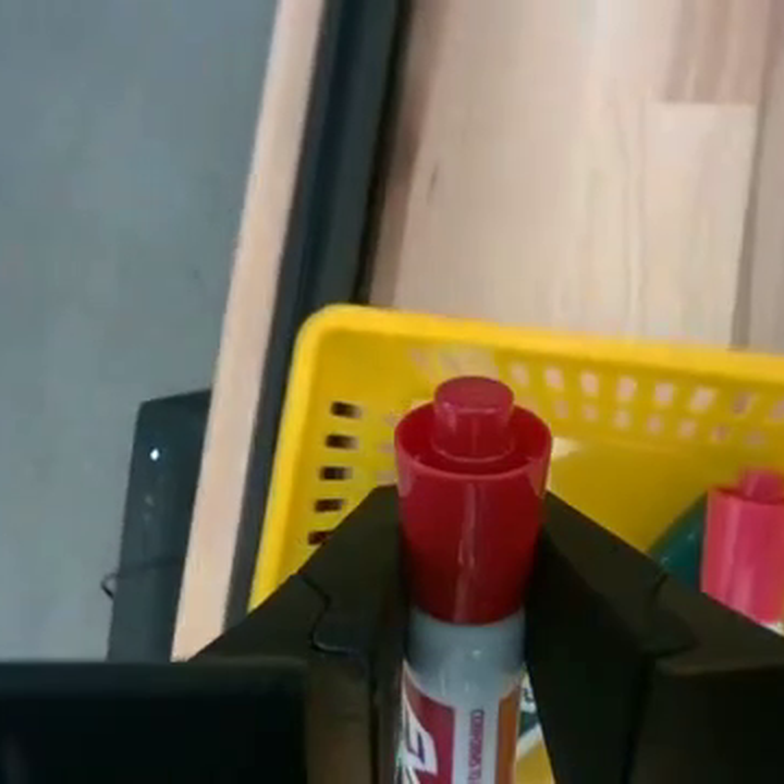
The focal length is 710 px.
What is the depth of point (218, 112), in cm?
125.3
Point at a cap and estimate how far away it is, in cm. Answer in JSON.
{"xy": [473, 443], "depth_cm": 7.7}
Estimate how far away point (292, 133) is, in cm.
19.9
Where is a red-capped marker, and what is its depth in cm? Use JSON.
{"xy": [754, 530], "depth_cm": 13.5}
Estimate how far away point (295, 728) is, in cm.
3.6
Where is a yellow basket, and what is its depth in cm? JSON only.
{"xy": [667, 414], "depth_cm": 14.5}
